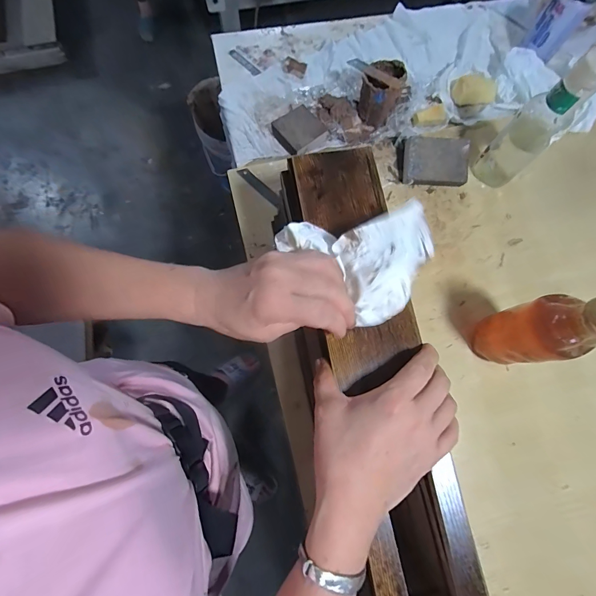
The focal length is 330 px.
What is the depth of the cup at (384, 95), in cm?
55.3
